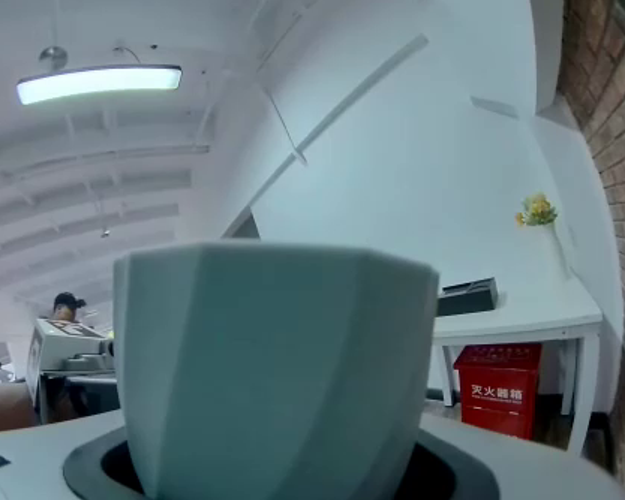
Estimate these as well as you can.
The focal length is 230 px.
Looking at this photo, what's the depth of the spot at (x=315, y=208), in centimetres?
Its depth is about 192.7 centimetres.
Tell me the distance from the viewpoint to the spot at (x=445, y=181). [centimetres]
118.5 centimetres or so.
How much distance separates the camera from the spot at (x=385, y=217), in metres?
1.491 metres.
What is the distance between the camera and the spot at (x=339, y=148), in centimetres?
I'd estimate 164.1 centimetres.
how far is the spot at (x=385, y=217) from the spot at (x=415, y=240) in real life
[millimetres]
I'd say 243 millimetres.
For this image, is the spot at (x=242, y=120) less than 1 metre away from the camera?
No.
